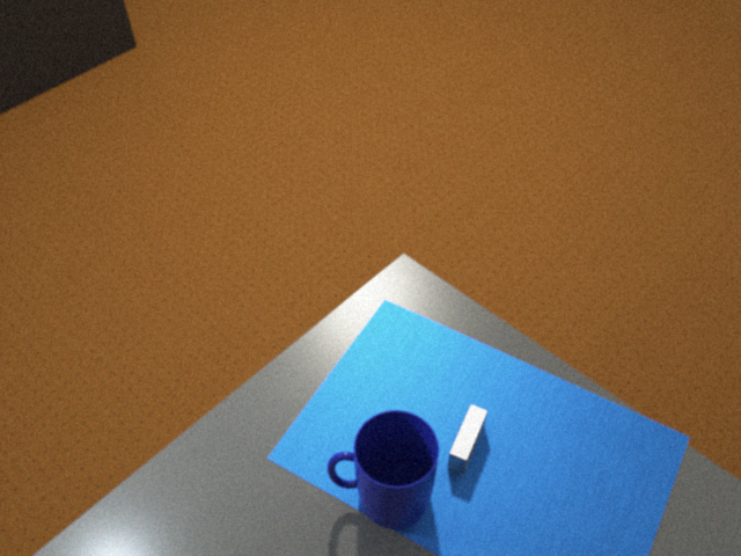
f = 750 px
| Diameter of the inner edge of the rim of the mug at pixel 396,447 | 9cm |
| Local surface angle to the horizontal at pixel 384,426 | 90° |
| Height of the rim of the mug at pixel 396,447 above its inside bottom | 12cm |
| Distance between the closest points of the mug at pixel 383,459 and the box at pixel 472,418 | 3cm |
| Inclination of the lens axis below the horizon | 50° |
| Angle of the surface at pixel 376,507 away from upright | 2° |
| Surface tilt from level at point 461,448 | 0° |
